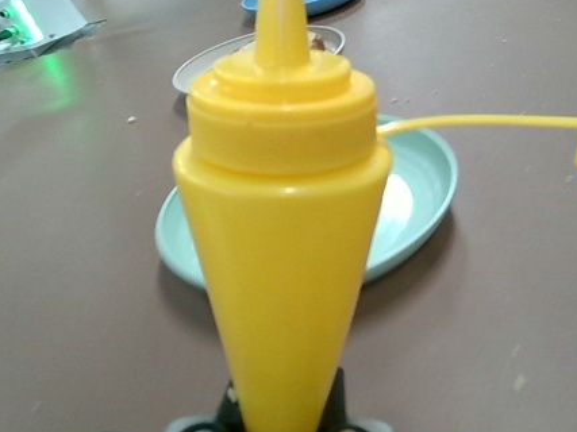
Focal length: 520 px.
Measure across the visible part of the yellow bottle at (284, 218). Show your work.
True size ~ 3.7 cm
Edge pixels: (181, 195), (371, 239)
Size in pixels = sqrt((371 - 181)**2 + (239 - 195)**2) = 195 px
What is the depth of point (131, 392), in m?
0.27
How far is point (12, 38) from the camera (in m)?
0.94
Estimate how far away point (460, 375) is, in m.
0.24
